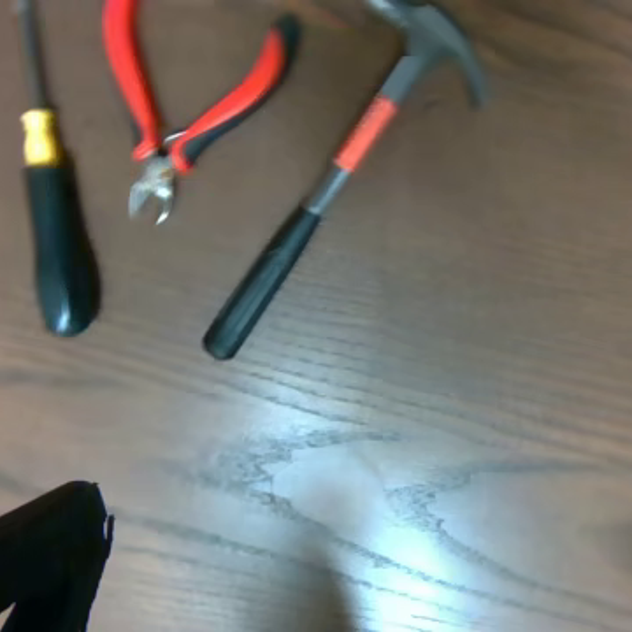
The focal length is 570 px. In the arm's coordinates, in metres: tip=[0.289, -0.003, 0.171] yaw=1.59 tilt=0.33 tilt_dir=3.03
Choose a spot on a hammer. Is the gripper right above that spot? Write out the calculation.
Hammer: pixel (436, 37)
Going straight down, the gripper lands at: (368, 337)
Error right in the image ≈ 0.029 m
Error up in the image ≈ 0.133 m
Image right, in the arm's axes = (cos(yaw), sin(yaw)) = (cos(1.59), sin(1.59)) = (-0.019, 1.000)
Image up, in the arm's axes = (-sin(yaw), cos(yaw)) = (-1.000, -0.019)
Move = error right × image right + error up × image up = 0.029 × (-0.019, 1.000) + 0.133 × (-1.000, -0.019) = (-0.134, 0.026) m
Goal = tip + move = (0.289, -0.003) + (-0.134, 0.026) = (0.155, 0.023) m
Length of the move = √((-0.134)² + 0.026²) = 0.136 m
Lined up (within 0.02 m)? 0.136 ≥ 0.02, so no
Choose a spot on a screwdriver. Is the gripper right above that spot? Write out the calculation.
Screwdriver: pixel (69, 288)
Going straight down, the gripper lands at: (368, 337)
Error right in the image ≈ -0.134 m
Error up in the image ≈ 0.024 m
Image right, in the arm's axes = (cos(yaw), sin(yaw)) = (cos(1.59), sin(1.59)) = (-0.019, 1.000)
Image up, in the arm's axes = (-sin(yaw), cos(yaw)) = (-1.000, -0.019)
Move = error right × image right + error up × image up = -0.134 × (-0.019, 1.000) + 0.024 × (-1.000, -0.019) = (-0.021, -0.134) m
Goal = tip + move = (0.289, -0.003) + (-0.021, -0.134) = (0.268, -0.137) m
Length of the move = √((-0.021)² + (-0.134)²) = 0.136 m
Lined up (within 0.02 m)? 0.136 ≥ 0.02, so no
